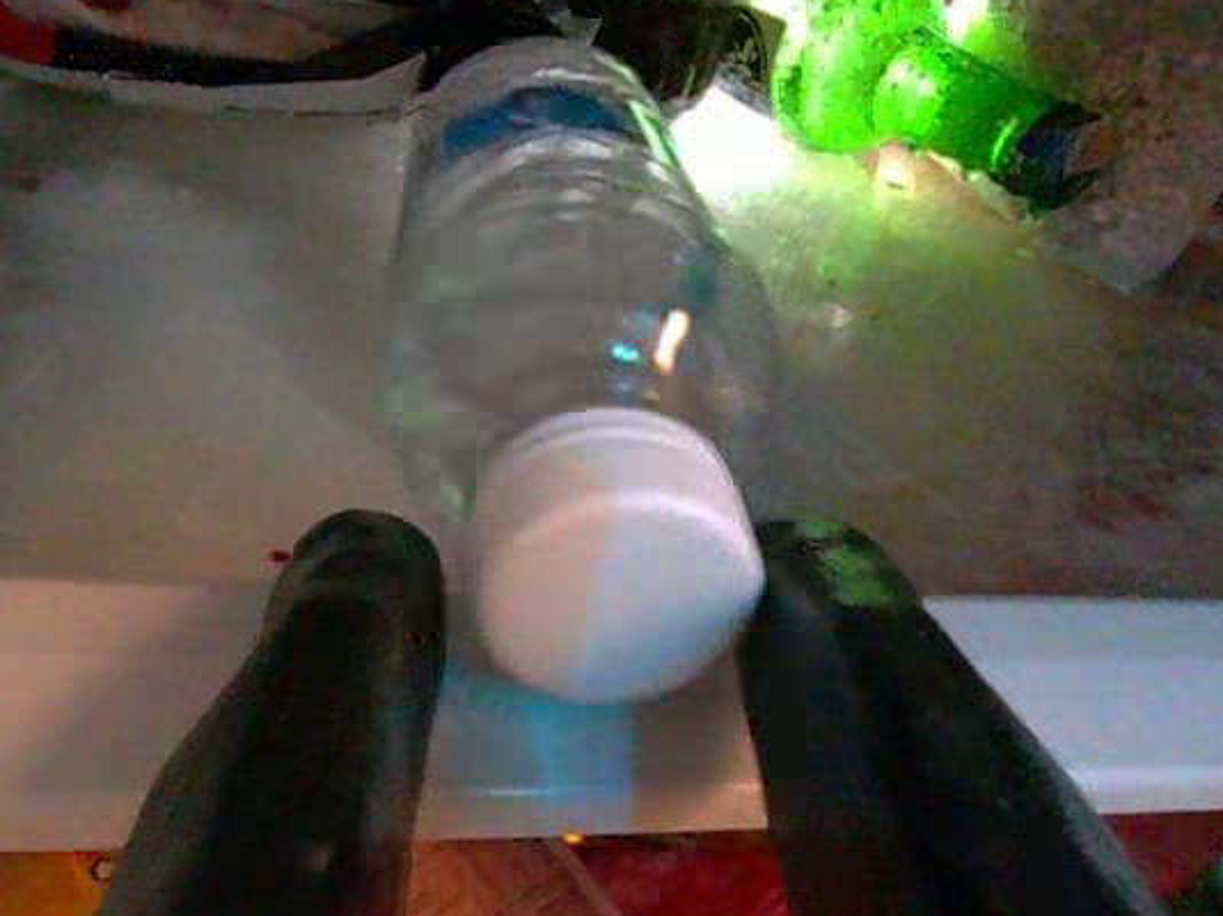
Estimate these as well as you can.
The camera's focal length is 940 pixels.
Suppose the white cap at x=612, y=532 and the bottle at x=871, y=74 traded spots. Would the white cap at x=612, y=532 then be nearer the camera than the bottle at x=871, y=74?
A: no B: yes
A: no
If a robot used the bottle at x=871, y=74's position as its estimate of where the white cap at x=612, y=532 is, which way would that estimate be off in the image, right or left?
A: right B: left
A: right
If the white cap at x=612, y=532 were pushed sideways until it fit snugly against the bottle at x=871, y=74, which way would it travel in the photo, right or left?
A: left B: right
B: right
